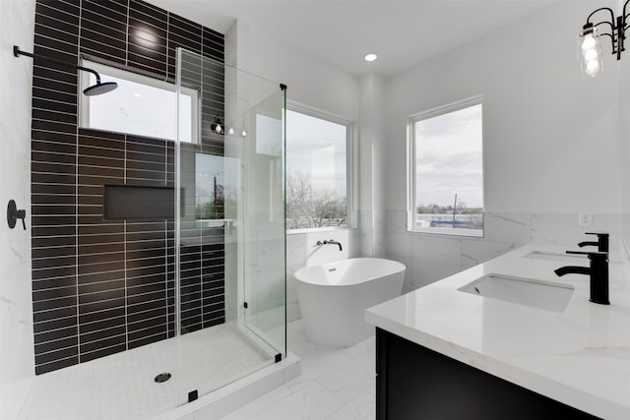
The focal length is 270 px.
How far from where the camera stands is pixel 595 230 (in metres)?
2.05

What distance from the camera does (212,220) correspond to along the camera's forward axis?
2.12 meters

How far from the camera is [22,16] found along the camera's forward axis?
162 cm

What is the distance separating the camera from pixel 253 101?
229 centimetres

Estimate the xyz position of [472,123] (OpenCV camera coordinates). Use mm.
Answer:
(1675, -918, 2848)

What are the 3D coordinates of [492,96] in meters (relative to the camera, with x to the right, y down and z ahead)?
(1.73, -1.10, 2.62)

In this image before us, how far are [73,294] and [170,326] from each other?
2.57 ft

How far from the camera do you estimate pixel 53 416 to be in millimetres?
1529

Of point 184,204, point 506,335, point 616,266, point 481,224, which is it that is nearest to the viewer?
point 506,335

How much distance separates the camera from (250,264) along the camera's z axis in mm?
2312

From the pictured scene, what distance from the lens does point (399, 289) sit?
8.59 feet

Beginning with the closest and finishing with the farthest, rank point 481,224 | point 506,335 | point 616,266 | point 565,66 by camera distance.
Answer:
point 506,335 < point 616,266 < point 565,66 < point 481,224

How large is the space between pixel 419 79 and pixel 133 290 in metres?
3.66

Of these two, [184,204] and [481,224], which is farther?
[481,224]

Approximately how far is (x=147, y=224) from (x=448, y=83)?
10.9 feet

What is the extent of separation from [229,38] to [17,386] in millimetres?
3023

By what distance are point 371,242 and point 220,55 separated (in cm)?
263

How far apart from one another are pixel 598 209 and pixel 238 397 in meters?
2.90

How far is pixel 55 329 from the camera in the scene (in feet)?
6.31

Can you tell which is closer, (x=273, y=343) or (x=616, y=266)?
(x=616, y=266)

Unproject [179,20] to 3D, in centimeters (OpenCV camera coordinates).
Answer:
(-123, -173, 245)

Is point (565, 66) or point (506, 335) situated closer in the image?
point (506, 335)

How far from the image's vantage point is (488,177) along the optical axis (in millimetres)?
2635
